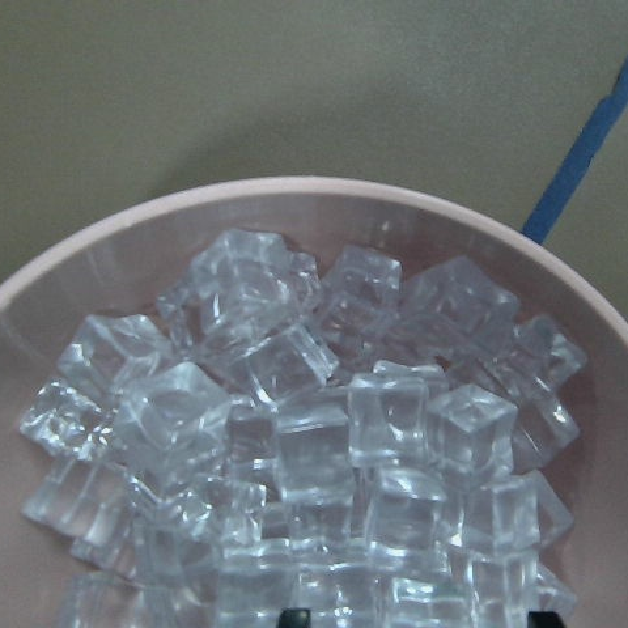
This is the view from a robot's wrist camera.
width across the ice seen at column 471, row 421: 24 mm
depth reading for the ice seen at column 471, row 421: 174 mm
